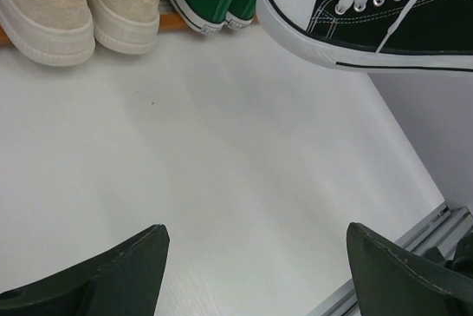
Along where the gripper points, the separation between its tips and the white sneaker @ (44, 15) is twenty-five centimetres.
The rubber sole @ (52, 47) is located thirty-two centimetres from the end effector's fingertips.
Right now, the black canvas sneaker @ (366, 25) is twenty-four centimetres from the gripper tips.
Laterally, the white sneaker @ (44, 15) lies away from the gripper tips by twenty centimetres to the left.
